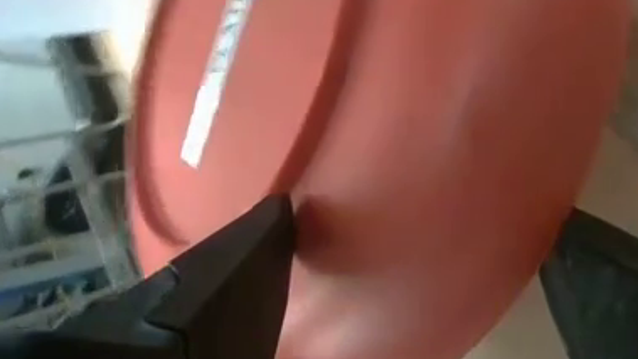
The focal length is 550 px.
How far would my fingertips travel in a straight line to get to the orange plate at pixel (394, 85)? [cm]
3.0 centimeters
